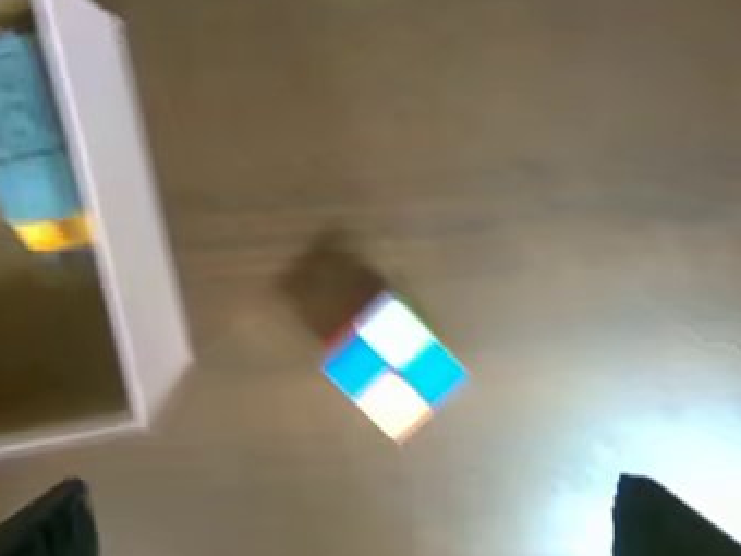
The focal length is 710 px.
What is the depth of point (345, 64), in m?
0.370
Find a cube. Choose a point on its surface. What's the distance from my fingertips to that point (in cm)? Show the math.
Where the fingertips would meet: at (334, 519), depth ≈ 9.5 cm
Cube: at (389, 363), depth ≈ 33.7 cm
Forward = object depth - fingertip depth = 33.7 - 9.5 = 24.2 cm
Right of the fingertips ≈ 2.5 cm
Down from the fingertips ≈ 1.5 cm
Distance = √(forward² + right² + down²) = √(24.2² + 2.5² + 1.5²) = 24.4 cm
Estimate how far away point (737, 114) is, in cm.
37.4
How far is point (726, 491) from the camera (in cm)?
40.1
